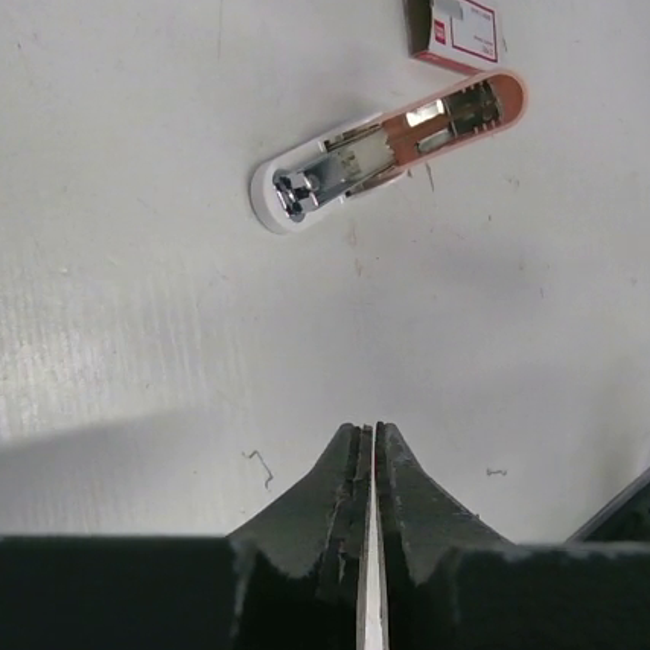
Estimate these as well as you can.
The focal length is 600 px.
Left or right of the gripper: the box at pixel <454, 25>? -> right
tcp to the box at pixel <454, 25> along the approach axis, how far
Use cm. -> 23.1 cm
